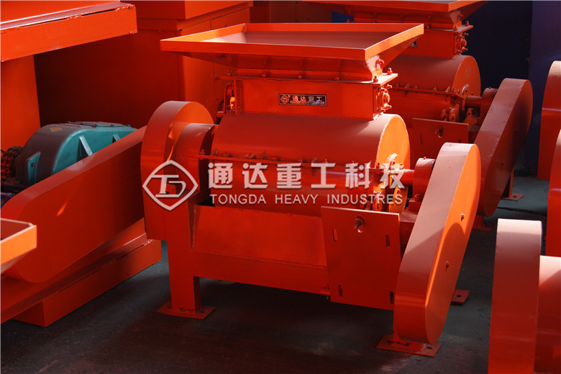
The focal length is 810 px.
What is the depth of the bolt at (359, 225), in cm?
288.9
